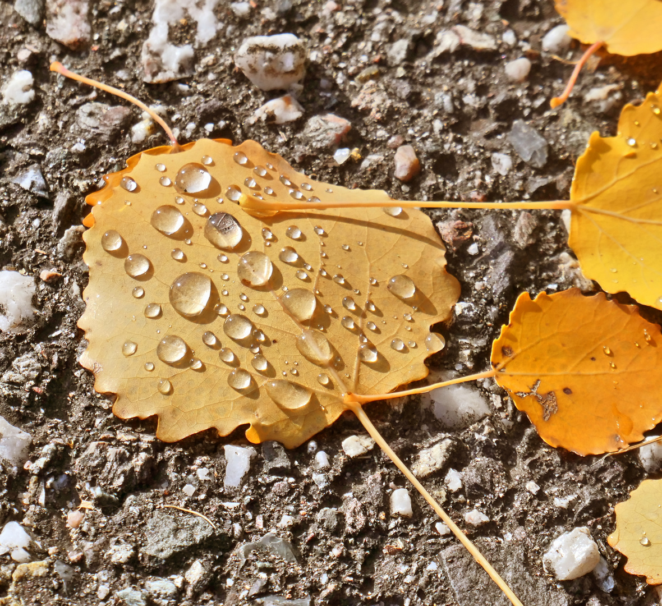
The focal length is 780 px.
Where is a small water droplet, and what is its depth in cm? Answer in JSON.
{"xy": [190, 293], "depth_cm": 10.1}
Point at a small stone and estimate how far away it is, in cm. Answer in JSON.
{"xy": [272, 60], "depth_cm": 11.9}
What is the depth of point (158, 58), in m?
0.12
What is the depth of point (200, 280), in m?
0.10
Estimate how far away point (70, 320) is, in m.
0.11
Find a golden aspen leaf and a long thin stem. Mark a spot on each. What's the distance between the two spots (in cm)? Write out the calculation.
Golden aspen leaf: pixel (253, 295), depth: about 10.2 cm
Long thin stem: pixel (116, 92), depth: about 11.6 cm
Offset in the image plane: about 3.7 cm
Depth offset = 11.6 - 10.2 = 1.4 cm
Distance = sqrt(offset in the image plane^2 + depth offset^2) = sqrt(3.7^2 + 1.4^2) = 4.0 cm
